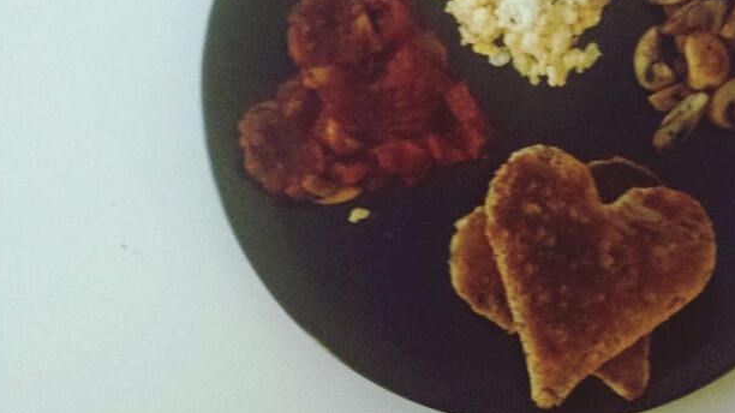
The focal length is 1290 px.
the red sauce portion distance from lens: 50.2 centimetres
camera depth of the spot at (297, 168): 50.5 centimetres
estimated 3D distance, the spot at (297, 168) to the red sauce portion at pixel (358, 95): 3.8 centimetres
